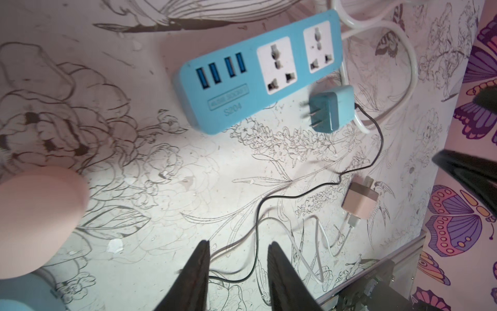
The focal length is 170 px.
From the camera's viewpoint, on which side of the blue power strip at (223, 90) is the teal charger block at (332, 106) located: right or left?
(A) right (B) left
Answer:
(A)
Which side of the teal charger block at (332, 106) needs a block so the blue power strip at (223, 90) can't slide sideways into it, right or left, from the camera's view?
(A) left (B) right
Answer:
(A)
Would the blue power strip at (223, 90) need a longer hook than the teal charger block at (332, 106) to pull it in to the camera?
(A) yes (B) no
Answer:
(B)
